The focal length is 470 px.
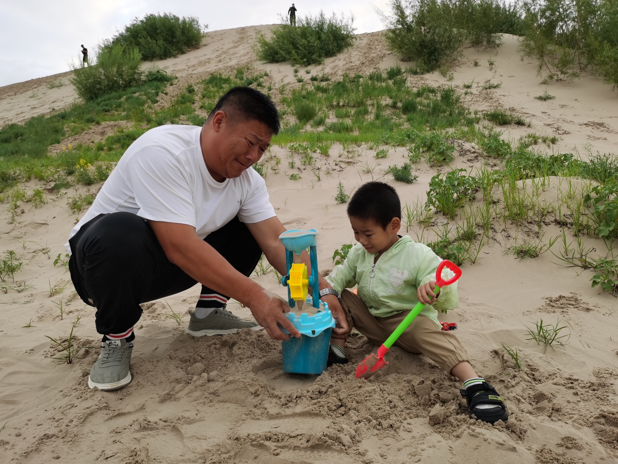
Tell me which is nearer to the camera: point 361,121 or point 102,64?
point 361,121

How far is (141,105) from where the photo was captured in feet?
42.0

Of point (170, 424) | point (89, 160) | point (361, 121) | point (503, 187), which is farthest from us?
point (361, 121)

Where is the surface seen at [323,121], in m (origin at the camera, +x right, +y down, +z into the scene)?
(0.29, -2.13, 9.10)

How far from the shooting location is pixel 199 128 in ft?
8.81

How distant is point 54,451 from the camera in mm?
1849

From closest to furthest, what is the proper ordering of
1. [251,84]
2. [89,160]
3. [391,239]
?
1. [391,239]
2. [89,160]
3. [251,84]

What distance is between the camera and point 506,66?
38.5 feet

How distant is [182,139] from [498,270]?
88.8 inches

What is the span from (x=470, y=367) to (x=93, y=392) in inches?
68.4

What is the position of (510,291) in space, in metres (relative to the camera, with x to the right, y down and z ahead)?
(1.30, 0.38, 3.02)

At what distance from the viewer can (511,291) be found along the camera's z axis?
300 centimetres

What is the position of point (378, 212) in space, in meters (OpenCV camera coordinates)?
(0.33, -0.09, 2.23)

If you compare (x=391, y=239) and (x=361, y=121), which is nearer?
(x=391, y=239)

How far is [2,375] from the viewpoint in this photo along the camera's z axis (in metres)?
2.50

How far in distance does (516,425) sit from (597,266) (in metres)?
1.68

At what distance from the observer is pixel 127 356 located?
2358 mm

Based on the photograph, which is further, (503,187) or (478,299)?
(503,187)

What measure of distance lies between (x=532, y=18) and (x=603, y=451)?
1187 cm

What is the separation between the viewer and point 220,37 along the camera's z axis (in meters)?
21.4

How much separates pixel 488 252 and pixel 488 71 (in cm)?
983

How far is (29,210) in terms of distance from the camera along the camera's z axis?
5.74 metres

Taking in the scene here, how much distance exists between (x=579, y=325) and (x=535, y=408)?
894 millimetres
